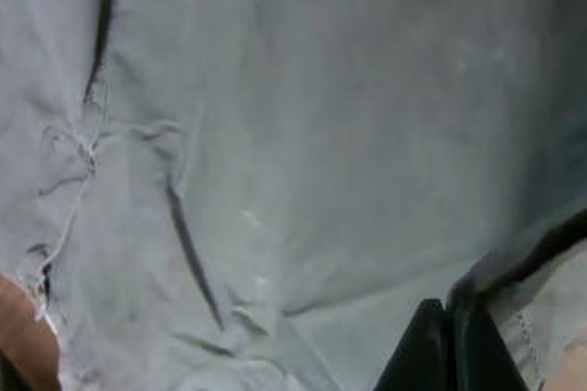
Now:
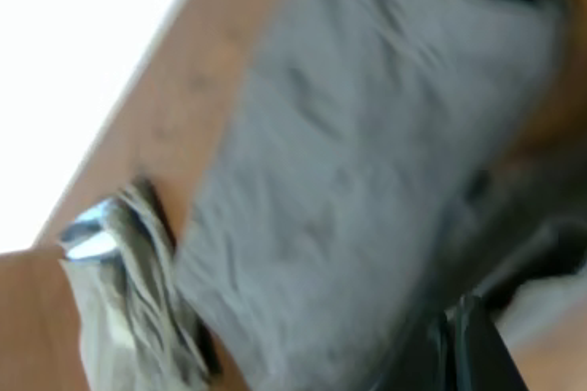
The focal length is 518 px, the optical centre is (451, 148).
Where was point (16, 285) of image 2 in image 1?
out of view
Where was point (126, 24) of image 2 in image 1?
out of view
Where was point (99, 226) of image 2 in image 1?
out of view
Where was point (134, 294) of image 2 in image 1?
out of view
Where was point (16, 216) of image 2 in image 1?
out of view
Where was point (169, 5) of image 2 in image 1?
out of view
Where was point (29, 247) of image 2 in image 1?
out of view
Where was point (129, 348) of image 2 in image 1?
out of view
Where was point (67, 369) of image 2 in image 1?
out of view
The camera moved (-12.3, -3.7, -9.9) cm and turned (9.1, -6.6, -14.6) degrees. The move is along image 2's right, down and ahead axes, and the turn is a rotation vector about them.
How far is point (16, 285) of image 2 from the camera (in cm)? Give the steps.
In image 1: out of view, so can't triangulate
Depth by eye ≈ 96.4 cm
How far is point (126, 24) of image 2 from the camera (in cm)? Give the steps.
In image 1: out of view, so can't triangulate
Depth by eye ≈ 60.7 cm
